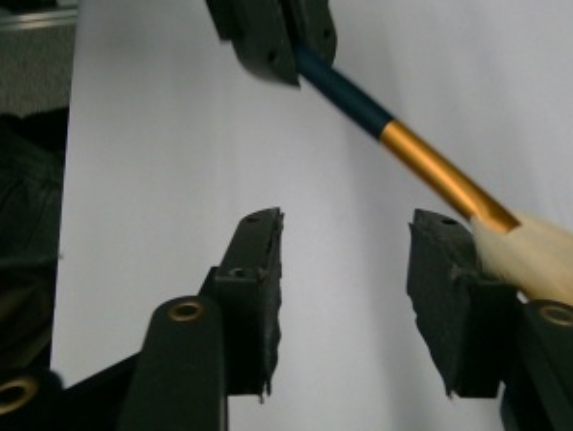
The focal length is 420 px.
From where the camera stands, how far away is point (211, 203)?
233 mm

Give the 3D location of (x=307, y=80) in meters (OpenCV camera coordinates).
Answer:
(0.006, -0.037, 0.114)

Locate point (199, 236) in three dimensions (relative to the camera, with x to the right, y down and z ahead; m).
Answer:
(-0.046, 0.011, 0.227)

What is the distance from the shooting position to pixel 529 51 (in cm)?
25.0

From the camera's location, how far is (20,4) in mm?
1180

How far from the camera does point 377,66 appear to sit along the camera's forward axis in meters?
0.255

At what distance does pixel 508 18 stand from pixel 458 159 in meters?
0.110

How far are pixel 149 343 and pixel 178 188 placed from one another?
0.184 meters

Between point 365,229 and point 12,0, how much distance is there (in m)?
1.369

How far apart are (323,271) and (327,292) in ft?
0.036

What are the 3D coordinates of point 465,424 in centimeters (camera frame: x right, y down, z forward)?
(8.0, 9.3, 18.4)

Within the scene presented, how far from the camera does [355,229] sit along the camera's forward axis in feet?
0.722

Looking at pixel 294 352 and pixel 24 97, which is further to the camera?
pixel 24 97

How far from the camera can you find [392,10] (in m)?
0.269

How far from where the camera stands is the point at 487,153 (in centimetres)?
22.8

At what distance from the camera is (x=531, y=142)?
228 mm

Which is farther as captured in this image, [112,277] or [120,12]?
[120,12]

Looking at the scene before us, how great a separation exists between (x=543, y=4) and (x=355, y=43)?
0.125 metres

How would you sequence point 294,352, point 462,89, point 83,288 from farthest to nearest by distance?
point 462,89, point 83,288, point 294,352

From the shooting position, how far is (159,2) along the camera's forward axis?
28.8cm

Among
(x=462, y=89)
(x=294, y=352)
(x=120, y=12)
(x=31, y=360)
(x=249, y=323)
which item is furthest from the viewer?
(x=31, y=360)

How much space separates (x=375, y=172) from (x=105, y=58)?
18.9 centimetres

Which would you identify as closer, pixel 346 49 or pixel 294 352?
pixel 294 352
